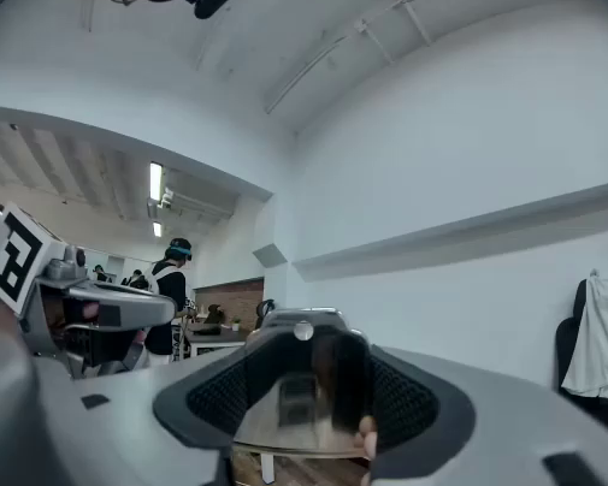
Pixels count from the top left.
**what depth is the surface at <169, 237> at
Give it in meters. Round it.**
5.3 metres.

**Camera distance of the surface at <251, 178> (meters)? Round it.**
1.6 metres.

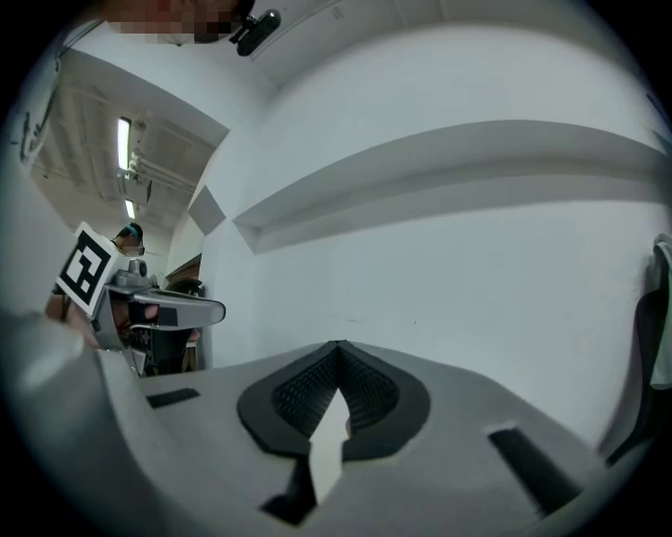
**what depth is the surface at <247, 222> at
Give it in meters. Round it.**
0.8 metres.

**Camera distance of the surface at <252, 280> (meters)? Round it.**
0.8 metres.

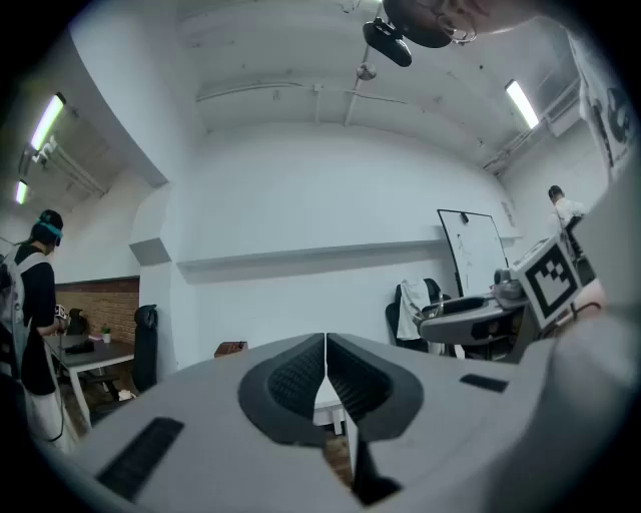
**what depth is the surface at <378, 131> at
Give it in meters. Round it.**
1.6 metres.

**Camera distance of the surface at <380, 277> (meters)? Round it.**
1.2 metres.

